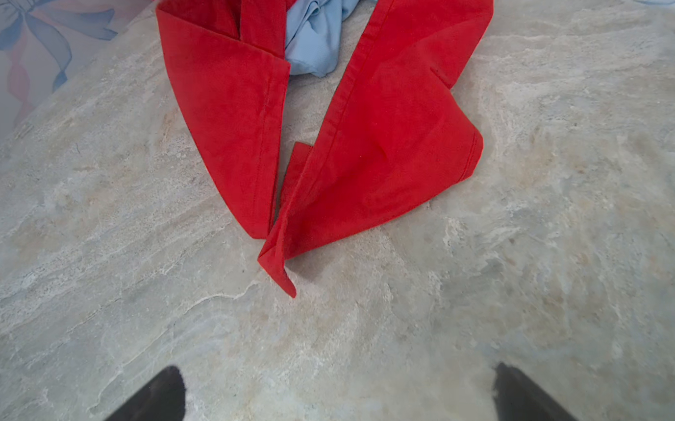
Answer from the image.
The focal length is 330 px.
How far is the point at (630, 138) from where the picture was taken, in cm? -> 30.5 cm
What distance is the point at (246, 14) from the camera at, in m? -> 0.362 m
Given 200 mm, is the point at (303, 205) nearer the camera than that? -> nope
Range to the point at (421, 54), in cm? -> 29.6 cm
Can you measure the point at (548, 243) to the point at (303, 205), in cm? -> 21.2 cm
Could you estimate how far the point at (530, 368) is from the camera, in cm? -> 24.9 cm
